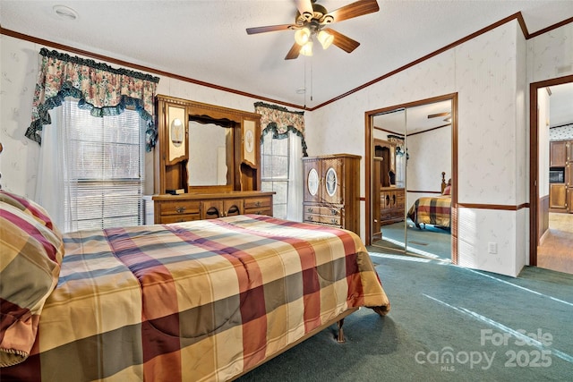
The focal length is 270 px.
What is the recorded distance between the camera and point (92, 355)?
89 cm

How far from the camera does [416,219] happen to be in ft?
14.7

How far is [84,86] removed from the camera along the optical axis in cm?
286

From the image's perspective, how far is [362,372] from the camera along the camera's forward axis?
1.55 m

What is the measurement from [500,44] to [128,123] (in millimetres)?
4373

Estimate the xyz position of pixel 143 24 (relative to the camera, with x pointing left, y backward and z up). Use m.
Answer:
(1.35, -2.60, 1.58)

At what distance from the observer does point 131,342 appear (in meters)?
0.96

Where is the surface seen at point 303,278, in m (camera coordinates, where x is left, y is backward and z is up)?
(-0.10, -1.54, -0.49)

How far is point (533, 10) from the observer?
2922 millimetres

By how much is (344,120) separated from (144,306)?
14.7 feet

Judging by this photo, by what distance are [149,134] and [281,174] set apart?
2289mm

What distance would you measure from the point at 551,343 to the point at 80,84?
4.53 metres

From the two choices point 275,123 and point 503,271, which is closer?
point 503,271

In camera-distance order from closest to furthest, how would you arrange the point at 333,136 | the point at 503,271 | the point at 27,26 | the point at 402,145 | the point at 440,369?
the point at 440,369 → the point at 27,26 → the point at 503,271 → the point at 402,145 → the point at 333,136

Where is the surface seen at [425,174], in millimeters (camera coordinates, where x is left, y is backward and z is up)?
(-2049, -4043, 237)

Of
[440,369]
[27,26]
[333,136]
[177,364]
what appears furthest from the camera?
[333,136]

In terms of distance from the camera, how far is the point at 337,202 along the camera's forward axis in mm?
4418

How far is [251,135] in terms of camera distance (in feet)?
13.5

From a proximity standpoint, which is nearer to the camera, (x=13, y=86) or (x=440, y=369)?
(x=440, y=369)

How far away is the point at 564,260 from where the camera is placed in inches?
141

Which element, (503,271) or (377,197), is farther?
(377,197)

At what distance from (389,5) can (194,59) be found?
219 centimetres

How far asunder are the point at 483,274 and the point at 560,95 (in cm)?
439
